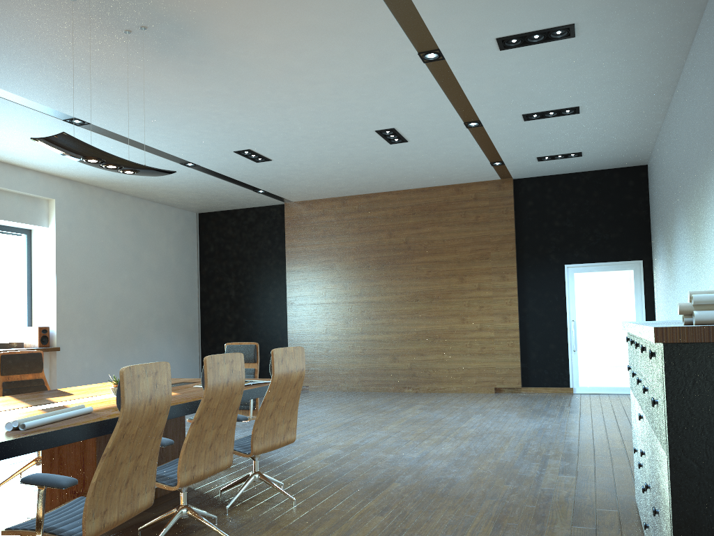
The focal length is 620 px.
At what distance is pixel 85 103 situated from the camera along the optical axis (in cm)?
661

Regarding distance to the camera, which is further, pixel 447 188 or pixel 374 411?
pixel 447 188

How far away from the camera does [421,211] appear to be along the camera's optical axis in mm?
11256

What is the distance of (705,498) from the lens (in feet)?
6.84

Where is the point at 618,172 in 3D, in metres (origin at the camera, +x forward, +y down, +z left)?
(10.19, -2.04, -4.32)

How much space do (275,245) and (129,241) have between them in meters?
2.77

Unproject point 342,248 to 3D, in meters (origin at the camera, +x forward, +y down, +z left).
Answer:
(11.79, -0.91, 0.29)

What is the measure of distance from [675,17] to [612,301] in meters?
5.85

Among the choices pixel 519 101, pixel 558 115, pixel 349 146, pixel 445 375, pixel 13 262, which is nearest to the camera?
pixel 519 101

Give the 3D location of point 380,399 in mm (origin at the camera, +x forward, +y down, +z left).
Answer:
(10320, 1719, -390)

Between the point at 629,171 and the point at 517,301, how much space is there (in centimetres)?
278

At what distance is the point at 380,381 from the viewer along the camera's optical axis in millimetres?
11440

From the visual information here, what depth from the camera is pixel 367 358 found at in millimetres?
11543

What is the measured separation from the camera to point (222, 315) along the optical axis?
12804mm

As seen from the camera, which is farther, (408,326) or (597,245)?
(408,326)

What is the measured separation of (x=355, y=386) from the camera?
11.6 m

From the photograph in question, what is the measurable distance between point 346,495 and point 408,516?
69 cm

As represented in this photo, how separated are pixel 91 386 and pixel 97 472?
300cm

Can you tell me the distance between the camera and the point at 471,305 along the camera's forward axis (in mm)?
10883

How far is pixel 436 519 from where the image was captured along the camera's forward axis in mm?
3984

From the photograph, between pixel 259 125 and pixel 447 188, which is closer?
pixel 259 125

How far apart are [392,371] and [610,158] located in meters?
5.13

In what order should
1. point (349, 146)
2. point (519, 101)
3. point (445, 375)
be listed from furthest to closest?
point (445, 375), point (349, 146), point (519, 101)
